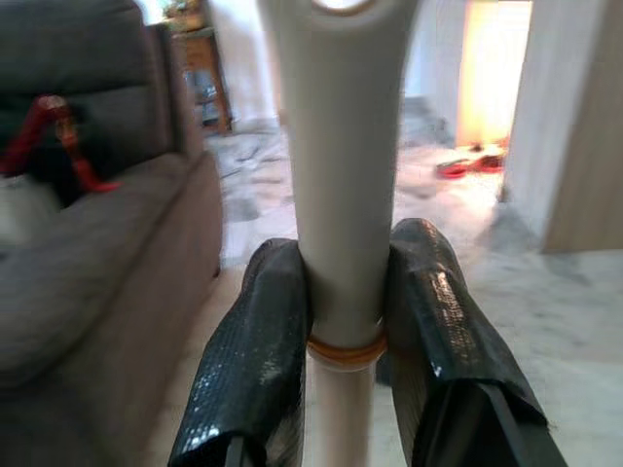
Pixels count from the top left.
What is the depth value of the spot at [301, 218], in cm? ~8.1 centimeters
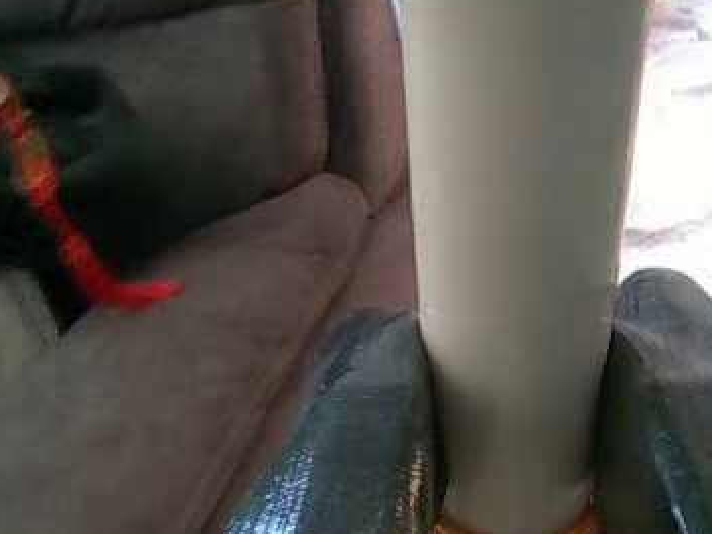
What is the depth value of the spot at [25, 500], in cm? ~49.3 centimeters
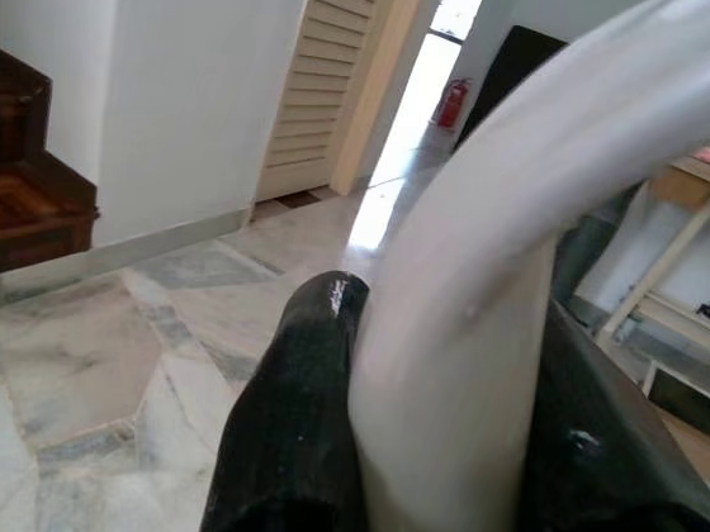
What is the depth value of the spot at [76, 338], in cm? ~101.1 centimeters
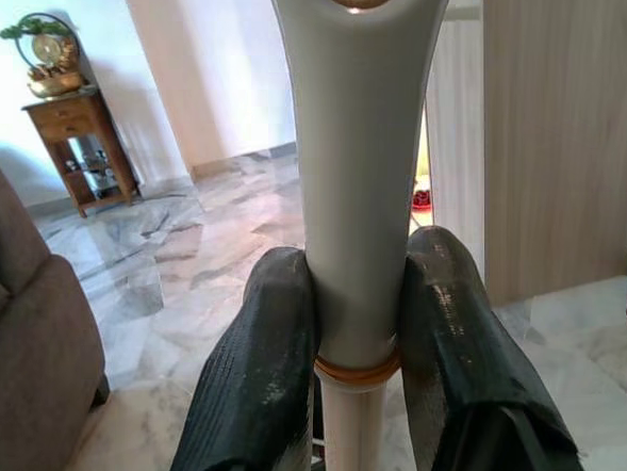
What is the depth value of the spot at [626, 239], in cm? ~112.7 centimeters
